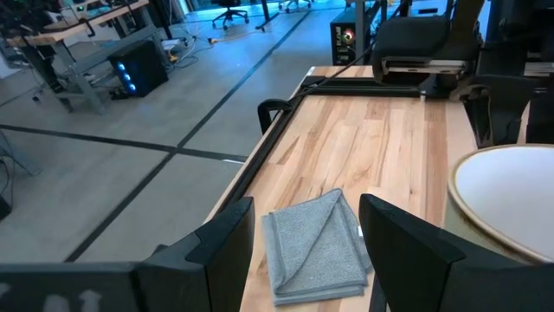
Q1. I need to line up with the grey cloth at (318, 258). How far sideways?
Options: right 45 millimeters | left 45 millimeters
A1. right 45 millimeters

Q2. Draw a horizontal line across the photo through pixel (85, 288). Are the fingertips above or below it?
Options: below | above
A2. above

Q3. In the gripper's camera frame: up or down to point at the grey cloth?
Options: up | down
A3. down

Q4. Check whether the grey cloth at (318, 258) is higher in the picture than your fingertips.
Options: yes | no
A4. no

